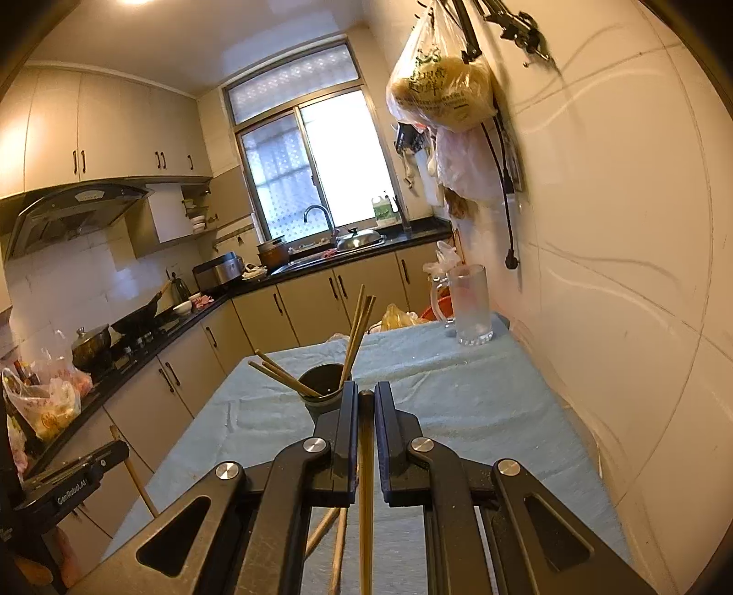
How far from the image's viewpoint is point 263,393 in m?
0.573

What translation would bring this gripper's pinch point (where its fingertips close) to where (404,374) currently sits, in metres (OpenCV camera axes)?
(0.080, 0.072, 0.381)

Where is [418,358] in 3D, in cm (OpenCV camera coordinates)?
(11.4, 8.5, 55.1)

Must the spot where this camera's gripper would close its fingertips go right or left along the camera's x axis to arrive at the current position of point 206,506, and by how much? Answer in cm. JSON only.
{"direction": "left", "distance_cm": 3.9}

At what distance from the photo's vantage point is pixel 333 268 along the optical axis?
61.66 inches

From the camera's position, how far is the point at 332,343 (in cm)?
72.1

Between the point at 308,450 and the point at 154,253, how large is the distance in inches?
86.07

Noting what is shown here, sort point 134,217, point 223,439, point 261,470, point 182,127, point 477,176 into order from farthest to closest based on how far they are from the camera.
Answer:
1. point 182,127
2. point 134,217
3. point 477,176
4. point 223,439
5. point 261,470

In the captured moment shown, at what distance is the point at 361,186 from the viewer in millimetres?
1963

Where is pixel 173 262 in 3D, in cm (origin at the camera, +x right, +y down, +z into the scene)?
(-144.5, -41.6, 179.4)

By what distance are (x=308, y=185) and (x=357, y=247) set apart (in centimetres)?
82.9

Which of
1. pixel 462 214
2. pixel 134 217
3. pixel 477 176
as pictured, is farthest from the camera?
pixel 134 217

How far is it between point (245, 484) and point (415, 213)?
2.020 meters

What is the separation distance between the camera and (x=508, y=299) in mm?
815

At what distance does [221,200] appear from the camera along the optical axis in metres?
1.947

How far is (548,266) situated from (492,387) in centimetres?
30.5

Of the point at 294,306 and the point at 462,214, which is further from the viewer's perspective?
the point at 294,306

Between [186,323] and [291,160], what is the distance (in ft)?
4.905

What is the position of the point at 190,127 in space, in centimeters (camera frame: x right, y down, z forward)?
(-135.4, -149.7, 154.7)

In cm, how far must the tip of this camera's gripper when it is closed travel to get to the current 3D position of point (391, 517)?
23.2

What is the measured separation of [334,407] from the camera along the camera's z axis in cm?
35.8

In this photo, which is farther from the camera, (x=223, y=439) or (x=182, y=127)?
(x=182, y=127)

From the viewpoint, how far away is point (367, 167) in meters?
1.904

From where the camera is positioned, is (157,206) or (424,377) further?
(157,206)

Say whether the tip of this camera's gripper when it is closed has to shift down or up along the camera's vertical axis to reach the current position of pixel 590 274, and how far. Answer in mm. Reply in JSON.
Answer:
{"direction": "up", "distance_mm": 106}

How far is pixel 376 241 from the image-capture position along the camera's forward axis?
64.28 inches

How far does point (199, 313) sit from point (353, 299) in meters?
0.891
